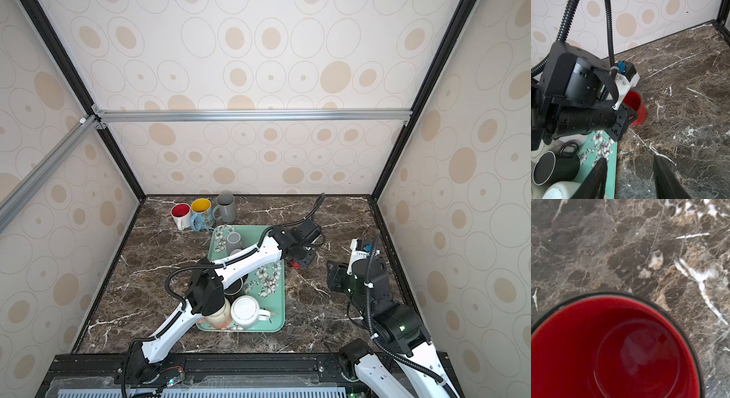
Looking through the camera, the red mug at 606,388 is about 16.0 cm away.
From where the picture was taken, the surface at 669,249 is about 17.7 cm away.
By my estimate, the surface at 637,380 is 16.2 cm from the camera.
From where the picture was taken, the surface at 624,370 is about 16.4 cm away.
Comparing the surface at 540,235 and the surface at 694,208, the more distant object is the surface at 540,235.
